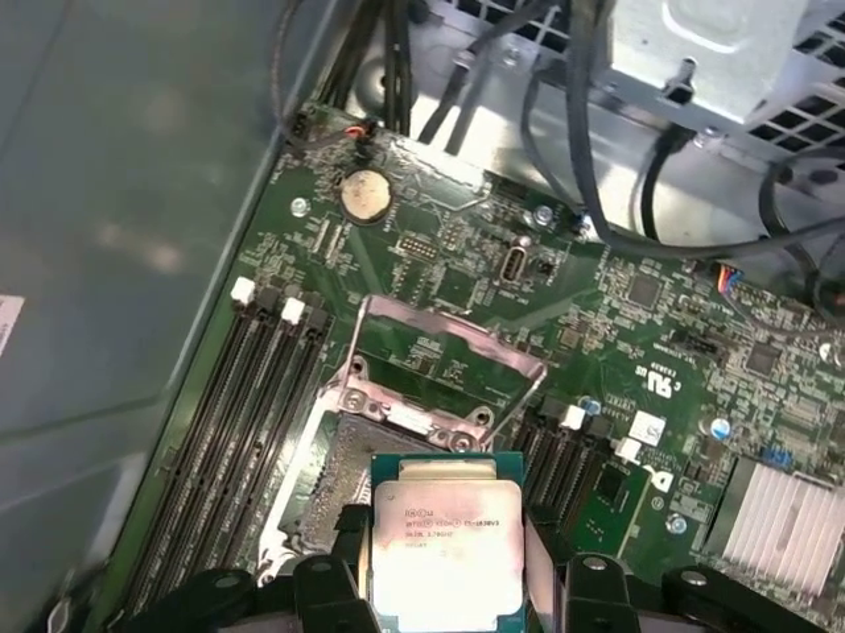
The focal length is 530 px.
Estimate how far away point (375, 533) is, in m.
0.150
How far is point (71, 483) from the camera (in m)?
0.164
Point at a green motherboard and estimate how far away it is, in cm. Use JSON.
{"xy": [696, 398], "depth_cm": 21.9}
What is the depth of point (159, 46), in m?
0.120
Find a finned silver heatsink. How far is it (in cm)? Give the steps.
Position in the image: (787, 528)
Endpoints: (763, 573), (796, 477)
Span in pixels = √((796 − 763)² + (573 − 477)²) = 102 px
Physical span ≈ 4.1 cm
Depth = focal length × physical span ÷ span in pixels = 530 × 4.1 ÷ 102 = 21.3 cm
